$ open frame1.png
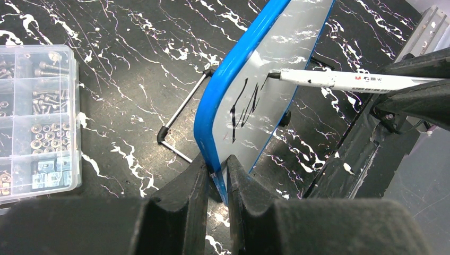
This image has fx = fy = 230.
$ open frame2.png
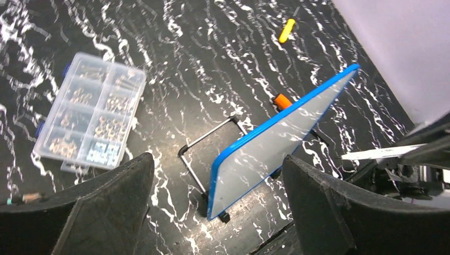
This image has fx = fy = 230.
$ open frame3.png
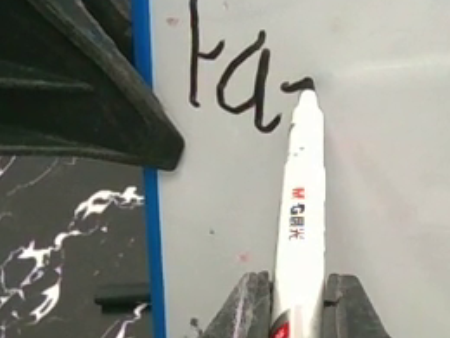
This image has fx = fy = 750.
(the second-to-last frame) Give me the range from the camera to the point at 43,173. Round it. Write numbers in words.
Forty centimetres.

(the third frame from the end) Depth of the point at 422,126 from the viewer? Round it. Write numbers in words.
Forty-eight centimetres.

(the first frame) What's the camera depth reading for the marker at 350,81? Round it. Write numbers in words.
Twelve centimetres.

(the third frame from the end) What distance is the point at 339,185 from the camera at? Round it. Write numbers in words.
Forty-one centimetres.

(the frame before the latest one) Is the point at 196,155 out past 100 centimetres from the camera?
No.

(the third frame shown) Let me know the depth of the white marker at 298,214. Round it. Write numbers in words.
Sixteen centimetres.

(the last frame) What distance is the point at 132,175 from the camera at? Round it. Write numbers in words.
Fifty-three centimetres.

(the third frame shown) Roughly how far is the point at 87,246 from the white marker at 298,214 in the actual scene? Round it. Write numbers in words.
Thirty-six centimetres.

